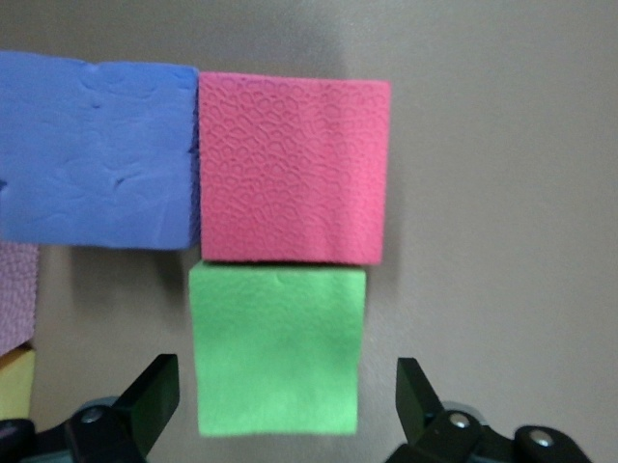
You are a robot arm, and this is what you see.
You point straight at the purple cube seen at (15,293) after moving 120 mm to the left and 37 mm up.
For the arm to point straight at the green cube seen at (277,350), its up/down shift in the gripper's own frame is 24 mm up.
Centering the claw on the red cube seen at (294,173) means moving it 5 mm to the right and 86 mm up.
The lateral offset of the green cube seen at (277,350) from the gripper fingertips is 2 mm to the left.
